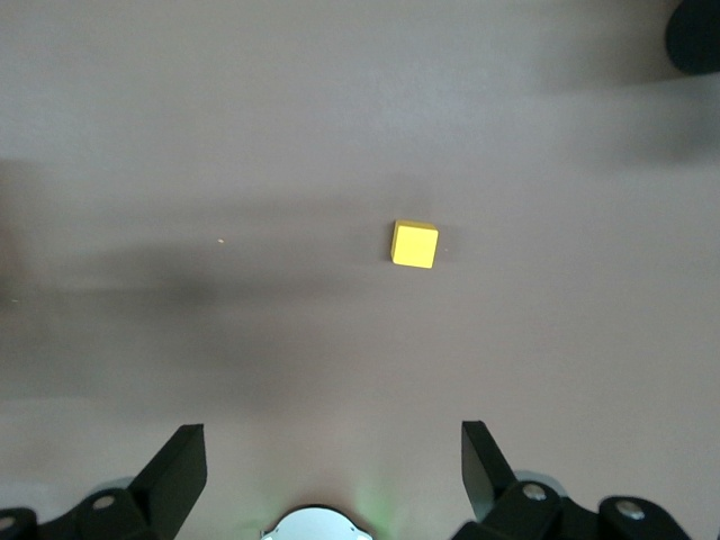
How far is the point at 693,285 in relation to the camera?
604mm

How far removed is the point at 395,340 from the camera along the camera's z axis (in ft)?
2.072

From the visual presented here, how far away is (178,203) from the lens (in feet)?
1.895

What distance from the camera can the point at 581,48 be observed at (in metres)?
0.521

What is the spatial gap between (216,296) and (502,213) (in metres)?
0.409

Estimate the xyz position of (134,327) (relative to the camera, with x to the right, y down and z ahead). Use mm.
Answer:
(-332, 82, 629)

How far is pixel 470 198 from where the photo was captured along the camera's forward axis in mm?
573

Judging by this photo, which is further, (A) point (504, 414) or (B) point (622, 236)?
(A) point (504, 414)

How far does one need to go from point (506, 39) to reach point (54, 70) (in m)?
0.554

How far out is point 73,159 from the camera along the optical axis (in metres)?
0.562

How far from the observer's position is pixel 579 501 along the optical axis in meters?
0.711

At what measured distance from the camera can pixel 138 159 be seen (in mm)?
562

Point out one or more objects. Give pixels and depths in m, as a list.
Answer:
- block [413, 245]: 0.542 m

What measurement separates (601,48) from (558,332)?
0.372 meters

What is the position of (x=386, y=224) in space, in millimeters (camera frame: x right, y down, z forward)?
(32, -63, 584)

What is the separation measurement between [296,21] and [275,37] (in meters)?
0.031

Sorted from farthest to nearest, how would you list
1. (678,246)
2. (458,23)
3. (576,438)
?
(576,438), (678,246), (458,23)

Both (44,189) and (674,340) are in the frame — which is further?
(674,340)
